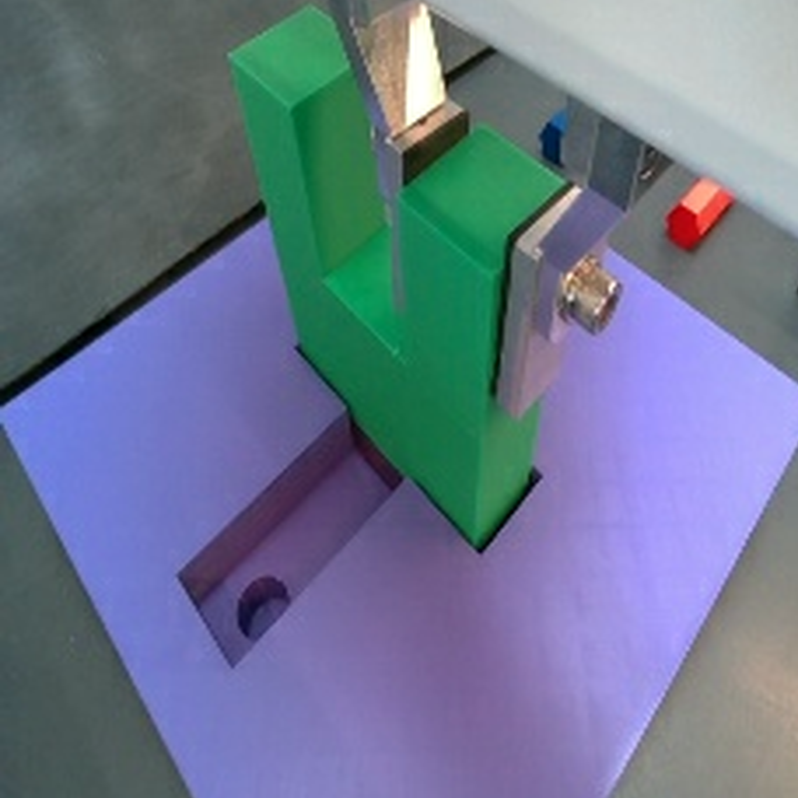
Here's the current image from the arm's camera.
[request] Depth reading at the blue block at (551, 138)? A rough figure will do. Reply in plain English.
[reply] It's about 15 inches away.
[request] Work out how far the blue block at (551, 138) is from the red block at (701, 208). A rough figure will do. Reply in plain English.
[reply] About 4 inches, straight-line.
